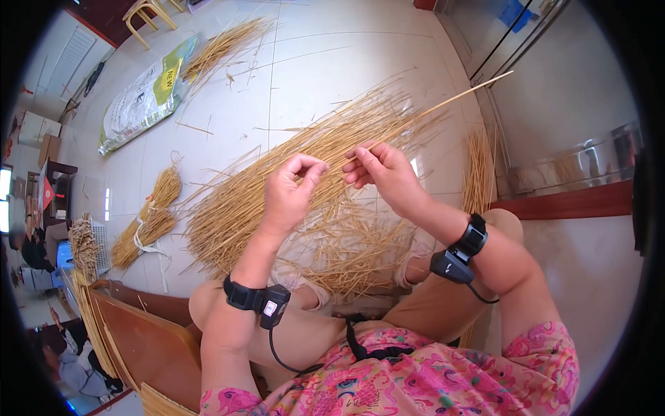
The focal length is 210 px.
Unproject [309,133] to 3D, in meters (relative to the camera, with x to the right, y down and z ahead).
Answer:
(-0.054, -0.243, 0.731)

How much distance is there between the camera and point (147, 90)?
2.416 feet

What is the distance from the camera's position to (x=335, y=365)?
1.027 feet

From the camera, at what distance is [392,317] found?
1.406 ft

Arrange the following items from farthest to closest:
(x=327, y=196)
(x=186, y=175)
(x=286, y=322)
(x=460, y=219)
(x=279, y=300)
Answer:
(x=186, y=175) → (x=327, y=196) → (x=286, y=322) → (x=279, y=300) → (x=460, y=219)

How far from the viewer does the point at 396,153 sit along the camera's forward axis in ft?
0.887

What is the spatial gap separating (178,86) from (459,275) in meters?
1.236

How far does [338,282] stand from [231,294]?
45.4 cm

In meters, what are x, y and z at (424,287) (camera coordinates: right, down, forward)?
(0.207, 0.178, 0.384)

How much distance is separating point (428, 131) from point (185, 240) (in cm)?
106.3

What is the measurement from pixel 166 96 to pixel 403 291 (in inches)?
53.52

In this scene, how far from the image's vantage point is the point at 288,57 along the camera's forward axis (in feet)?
2.562

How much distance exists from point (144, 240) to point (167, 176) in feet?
1.090

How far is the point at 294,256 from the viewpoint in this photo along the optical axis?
69.5cm

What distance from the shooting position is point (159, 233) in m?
0.736

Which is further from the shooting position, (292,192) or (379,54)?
(379,54)

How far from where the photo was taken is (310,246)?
0.695 meters

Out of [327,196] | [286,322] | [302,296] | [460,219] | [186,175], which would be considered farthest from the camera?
[186,175]

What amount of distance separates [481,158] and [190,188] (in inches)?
46.23

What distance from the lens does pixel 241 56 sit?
2.651ft

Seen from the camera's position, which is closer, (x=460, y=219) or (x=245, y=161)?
(x=460, y=219)

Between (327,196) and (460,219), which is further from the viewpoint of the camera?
(327,196)

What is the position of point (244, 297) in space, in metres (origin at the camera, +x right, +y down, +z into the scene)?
(-0.112, 0.132, 0.263)
